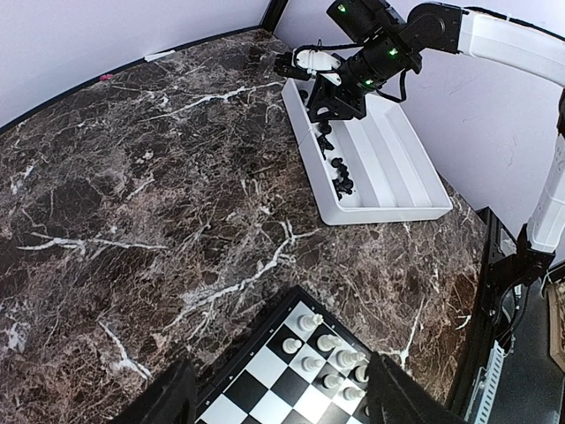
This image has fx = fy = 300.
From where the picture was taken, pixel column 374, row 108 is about 57.7 cm away.
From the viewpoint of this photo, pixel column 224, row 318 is 29.5 cm away.
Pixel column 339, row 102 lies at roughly 39.6 cm from the camera.
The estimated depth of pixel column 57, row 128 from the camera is 31.9 cm.
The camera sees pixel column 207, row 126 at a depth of 41.1 cm.
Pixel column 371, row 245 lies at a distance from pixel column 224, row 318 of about 23.3 cm.
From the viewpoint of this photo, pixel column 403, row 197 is 47.3 cm away.
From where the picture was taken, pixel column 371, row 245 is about 41.7 cm away.
